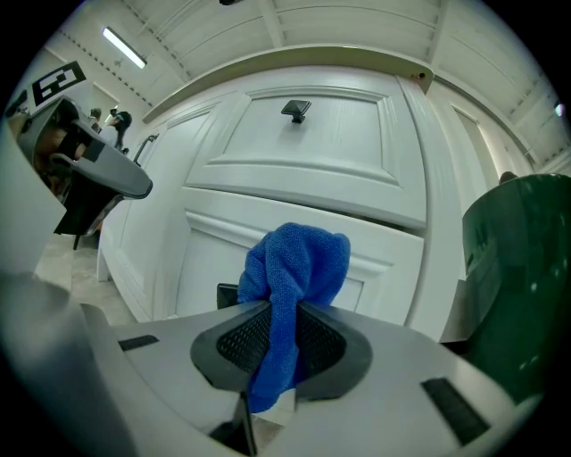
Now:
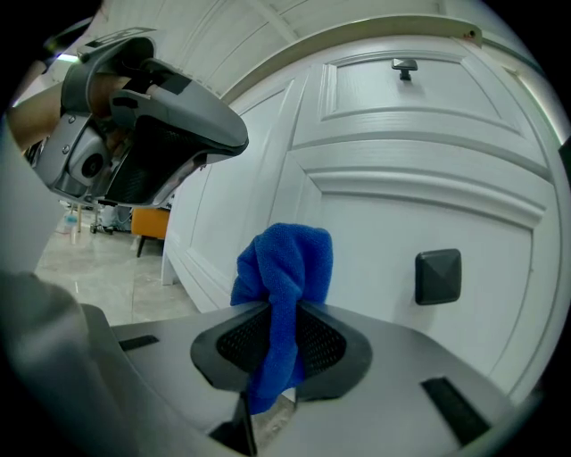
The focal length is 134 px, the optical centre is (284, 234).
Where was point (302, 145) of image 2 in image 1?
[190, 185]
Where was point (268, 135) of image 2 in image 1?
[180, 162]
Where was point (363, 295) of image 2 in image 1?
[208, 303]
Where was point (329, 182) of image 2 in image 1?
[196, 223]
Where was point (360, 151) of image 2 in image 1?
[218, 201]
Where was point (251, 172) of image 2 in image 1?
[163, 195]
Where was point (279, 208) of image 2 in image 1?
[170, 234]
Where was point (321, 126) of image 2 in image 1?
[206, 170]
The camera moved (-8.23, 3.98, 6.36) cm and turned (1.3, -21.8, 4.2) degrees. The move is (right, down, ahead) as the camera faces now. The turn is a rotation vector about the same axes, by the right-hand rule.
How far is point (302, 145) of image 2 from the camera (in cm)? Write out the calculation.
Same point in image 1: (190, 185)
Lens distortion: too large to triangulate
Depth by eye ~ 12.9 cm
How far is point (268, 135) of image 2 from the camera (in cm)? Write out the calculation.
Same point in image 1: (180, 162)
Lens distortion: too large to triangulate
Depth by eye ~ 17.2 cm
